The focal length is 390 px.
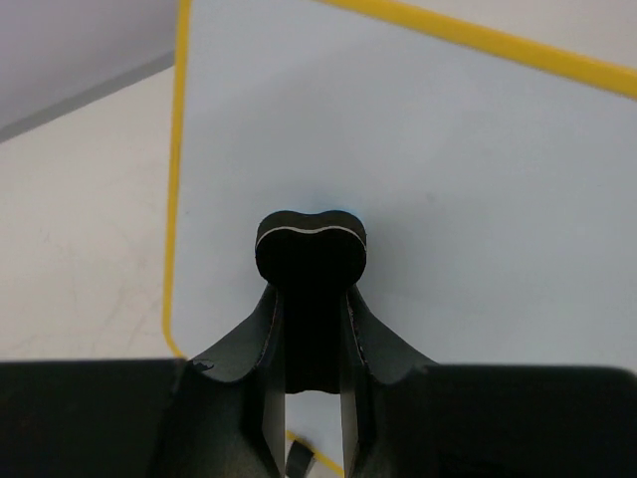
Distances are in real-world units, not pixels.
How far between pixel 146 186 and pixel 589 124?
295 millimetres

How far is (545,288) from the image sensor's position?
0.140 m

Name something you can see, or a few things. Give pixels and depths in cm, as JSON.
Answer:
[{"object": "small black eraser block", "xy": [311, 247], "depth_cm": 13.0}]

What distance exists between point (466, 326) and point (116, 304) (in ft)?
0.831

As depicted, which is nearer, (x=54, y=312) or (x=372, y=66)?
(x=372, y=66)

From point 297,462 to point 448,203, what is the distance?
18.4cm

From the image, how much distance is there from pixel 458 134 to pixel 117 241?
0.270m

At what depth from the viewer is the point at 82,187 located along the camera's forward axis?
0.329 metres

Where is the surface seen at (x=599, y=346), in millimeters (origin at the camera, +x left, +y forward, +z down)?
(-92, 127, 33)

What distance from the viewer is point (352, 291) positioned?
5.20 inches

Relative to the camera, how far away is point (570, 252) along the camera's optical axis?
13.5cm

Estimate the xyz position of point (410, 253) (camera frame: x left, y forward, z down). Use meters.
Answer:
(-0.038, 0.164, 0.003)

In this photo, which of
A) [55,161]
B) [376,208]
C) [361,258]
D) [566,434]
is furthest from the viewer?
[55,161]

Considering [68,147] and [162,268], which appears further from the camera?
[68,147]

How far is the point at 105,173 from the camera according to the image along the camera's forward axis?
1.072 feet

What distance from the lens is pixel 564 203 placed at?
13.2 centimetres

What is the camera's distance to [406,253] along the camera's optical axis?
0.165m

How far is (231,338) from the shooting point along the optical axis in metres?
0.092
